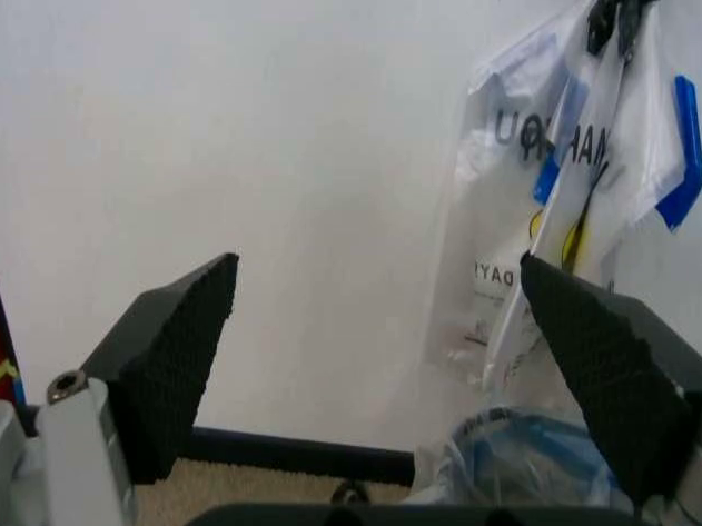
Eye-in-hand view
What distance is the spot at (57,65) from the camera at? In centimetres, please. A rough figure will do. ~44 cm
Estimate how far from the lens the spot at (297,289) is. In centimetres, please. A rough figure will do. ~51 cm
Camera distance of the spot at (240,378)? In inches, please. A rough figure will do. ~22 in
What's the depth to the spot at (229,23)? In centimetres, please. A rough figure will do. ~42 cm
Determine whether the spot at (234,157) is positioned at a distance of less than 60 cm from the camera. yes
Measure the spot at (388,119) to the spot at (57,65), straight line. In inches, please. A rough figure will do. ~16 in
